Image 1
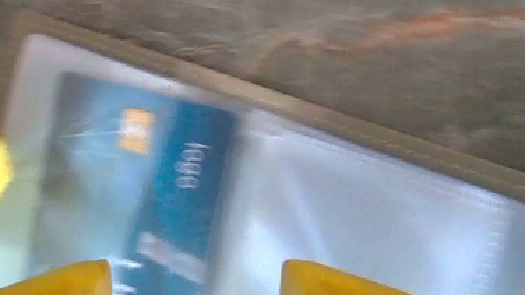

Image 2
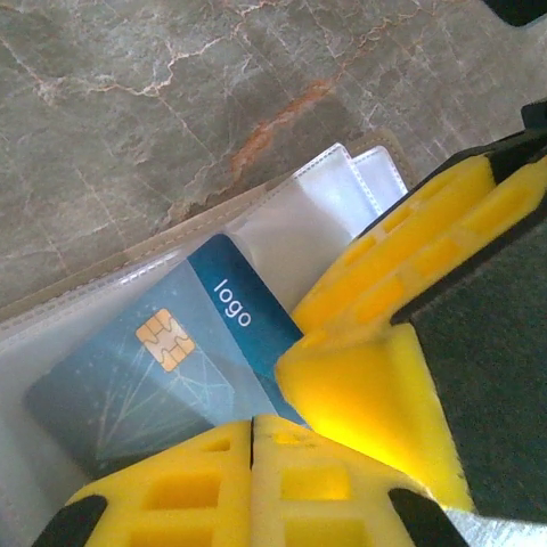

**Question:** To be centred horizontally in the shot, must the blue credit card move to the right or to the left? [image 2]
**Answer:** right

